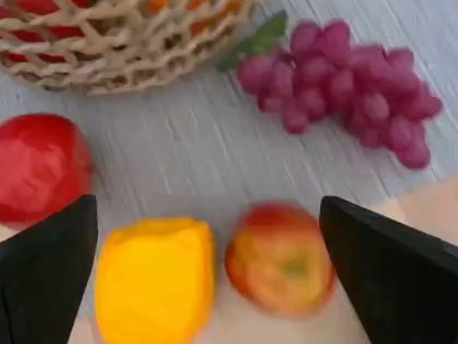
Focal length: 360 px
Operator: To close the horizontal gap between the red apple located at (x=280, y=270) and the gripper by moving only the red apple, should it be shifted right or left?
1. right
2. left
Robot: 2. left
Operator: A bar sliding in from the right side of the image would reach which one last, the red fruit located at (x=31, y=161) or the red apple?
1. the red apple
2. the red fruit
Robot: 2. the red fruit
Operator: After rotating the image 180 degrees, would the red fruit located at (x=31, y=161) be shown higher than the red apple?
1. no
2. yes
Robot: 1. no
